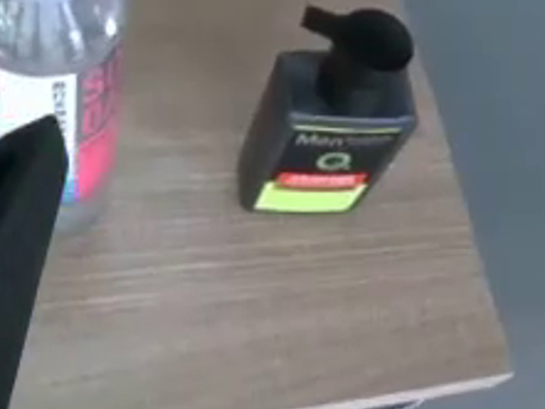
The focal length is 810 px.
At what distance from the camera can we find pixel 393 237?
0.449m

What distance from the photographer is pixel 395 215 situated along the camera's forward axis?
45.5 centimetres

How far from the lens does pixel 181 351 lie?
387 mm

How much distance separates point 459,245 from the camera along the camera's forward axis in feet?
1.500

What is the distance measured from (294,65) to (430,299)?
0.162m

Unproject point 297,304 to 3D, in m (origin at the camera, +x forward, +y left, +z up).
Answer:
(0.415, -0.013, -0.051)

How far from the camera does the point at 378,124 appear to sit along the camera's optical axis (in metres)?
0.353

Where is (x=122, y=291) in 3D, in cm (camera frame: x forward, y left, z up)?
(39.2, 7.2, -4.2)

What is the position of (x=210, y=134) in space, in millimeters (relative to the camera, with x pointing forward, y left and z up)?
(444, 34, 39)

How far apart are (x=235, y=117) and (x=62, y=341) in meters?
0.157

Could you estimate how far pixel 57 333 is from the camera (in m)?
0.375

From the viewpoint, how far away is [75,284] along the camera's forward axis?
1.269 feet

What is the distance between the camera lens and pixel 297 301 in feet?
1.364

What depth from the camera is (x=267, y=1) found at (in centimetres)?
49.0
